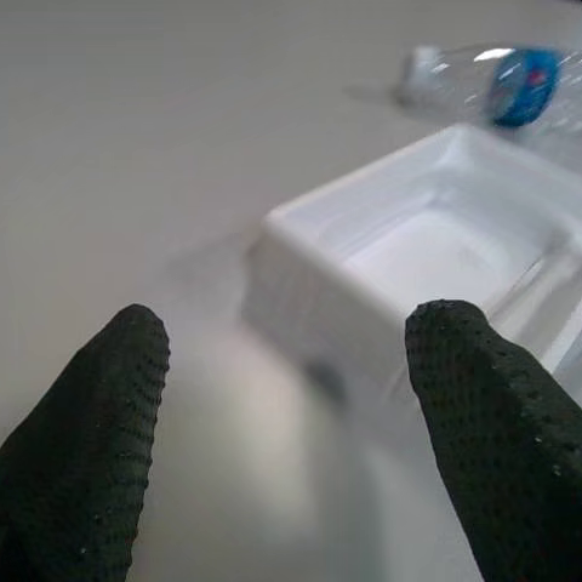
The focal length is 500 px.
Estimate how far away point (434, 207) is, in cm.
25.3
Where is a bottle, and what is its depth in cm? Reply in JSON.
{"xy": [503, 85], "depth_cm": 33.5}
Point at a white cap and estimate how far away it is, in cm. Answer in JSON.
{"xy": [423, 60], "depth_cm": 33.6}
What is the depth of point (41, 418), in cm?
6.6
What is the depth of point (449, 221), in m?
0.245
